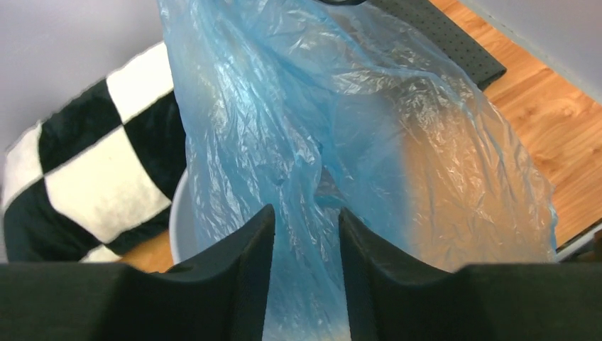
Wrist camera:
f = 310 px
3D dist the spot at (222, 283) to the spot at (26, 44): 71.9 centimeters.
less depth (the spot at (96, 149) vs the spot at (557, 50)): The spot at (96, 149).
the spot at (253, 275) distance from viewpoint: 9.4 centimeters.
more distant: the spot at (222, 283) or the spot at (511, 41): The spot at (511, 41).
viewer distance to the spot at (163, 134): 47.5 centimeters.
